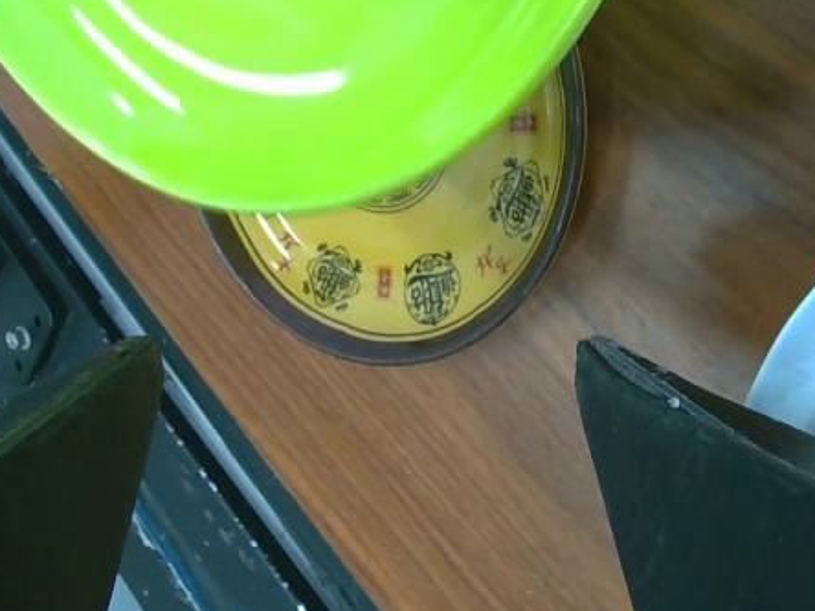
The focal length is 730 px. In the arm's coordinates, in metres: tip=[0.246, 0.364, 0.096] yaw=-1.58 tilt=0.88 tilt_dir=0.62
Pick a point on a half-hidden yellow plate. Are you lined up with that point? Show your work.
Half-hidden yellow plate: pixel (415, 276)
Where the gripper would land if lowered vertically: (507, 286)
Gap right in the picture ≈ -0.037 m
Gap up in the picture ≈ -0.003 m
Picture right, in the arm's axes = (cos(yaw), sin(yaw)) = (cos(-1.58), sin(-1.58)) = (-0.009, -1.000)
Picture up, in the arm's axes = (-sin(yaw), cos(yaw)) = (1.000, -0.009)
Move = gap right × picture right + gap up × picture up = -0.037 × (-0.009, -1.000) + (-0.003) × (1.000, -0.009) = (-0.003, 0.037) m
Goal = tip + move = (0.246, 0.364) + (-0.003, 0.037) = (0.243, 0.401) m
Distance to move = √((-0.003)² + 0.037²) = 0.037 m
Lined up (within 0.02 m)? 0.037 ≥ 0.02, so no
